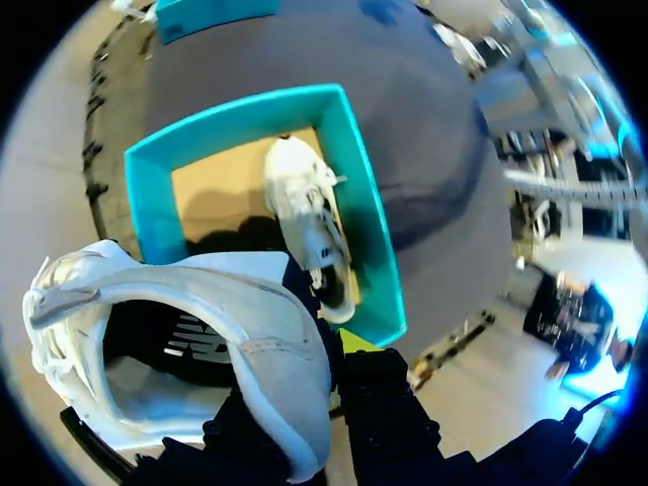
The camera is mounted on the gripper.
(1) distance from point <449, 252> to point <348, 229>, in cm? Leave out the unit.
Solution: 30.2
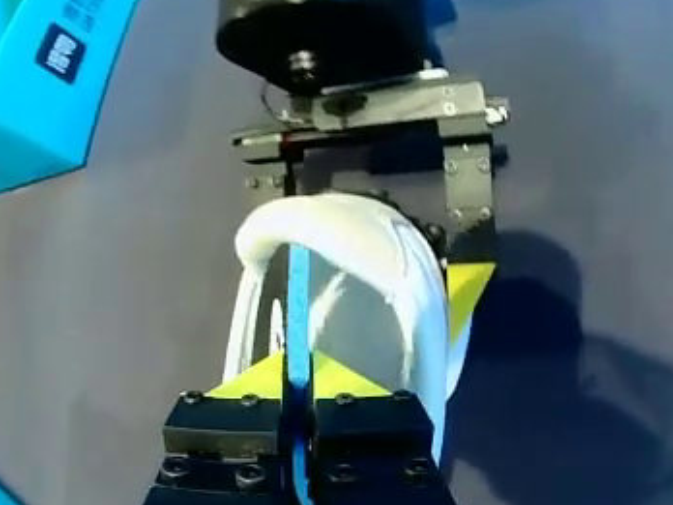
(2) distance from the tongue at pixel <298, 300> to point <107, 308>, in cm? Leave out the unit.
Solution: 26.0
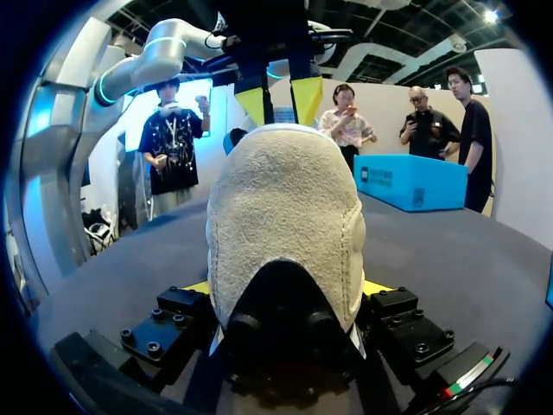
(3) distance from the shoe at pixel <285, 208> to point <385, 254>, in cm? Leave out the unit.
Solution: 20.6
